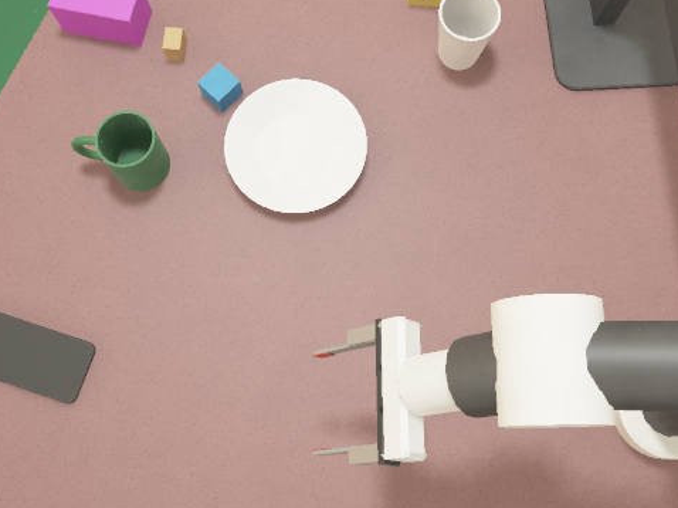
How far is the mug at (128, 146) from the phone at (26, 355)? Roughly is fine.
262 mm
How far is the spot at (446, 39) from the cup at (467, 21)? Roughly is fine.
68 mm
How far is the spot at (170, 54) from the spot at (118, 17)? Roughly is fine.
76 mm
